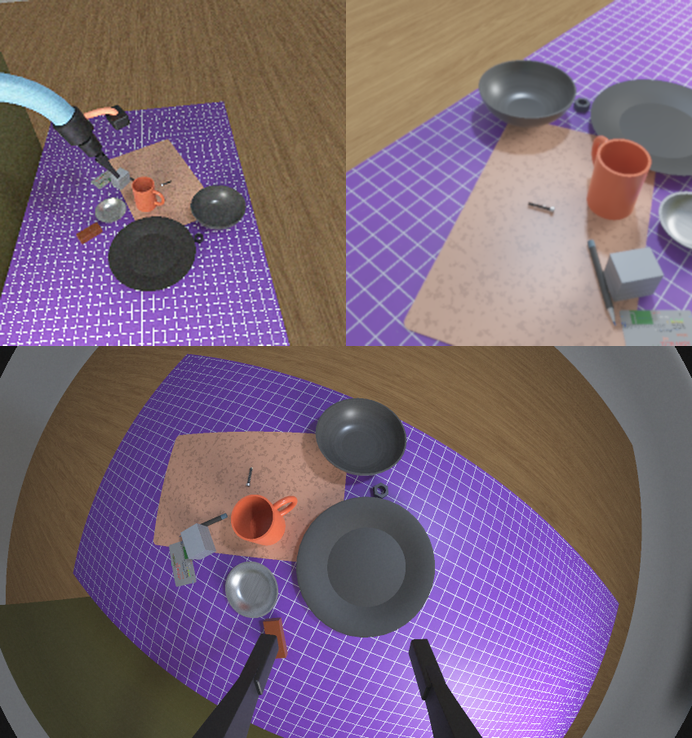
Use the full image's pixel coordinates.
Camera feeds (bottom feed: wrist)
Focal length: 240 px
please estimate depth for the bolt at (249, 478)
41.1 centimetres
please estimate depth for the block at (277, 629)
37.7 centimetres
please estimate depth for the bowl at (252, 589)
39.9 centimetres
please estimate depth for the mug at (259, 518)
40.9 centimetres
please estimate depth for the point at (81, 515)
109.3 centimetres
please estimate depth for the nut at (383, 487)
43.1 centimetres
